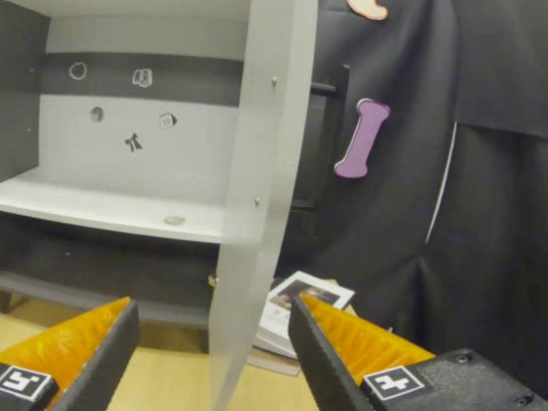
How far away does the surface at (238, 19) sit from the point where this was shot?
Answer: roughly 56.0 centimeters
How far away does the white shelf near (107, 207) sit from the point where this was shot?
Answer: roughly 51.8 centimeters
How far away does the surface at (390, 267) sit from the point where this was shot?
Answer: roughly 119.2 centimeters
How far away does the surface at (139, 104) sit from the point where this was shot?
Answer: roughly 62.0 centimeters
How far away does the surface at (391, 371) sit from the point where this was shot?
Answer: roughly 8.2 centimeters
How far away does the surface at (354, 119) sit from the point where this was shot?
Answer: roughly 97.0 centimeters
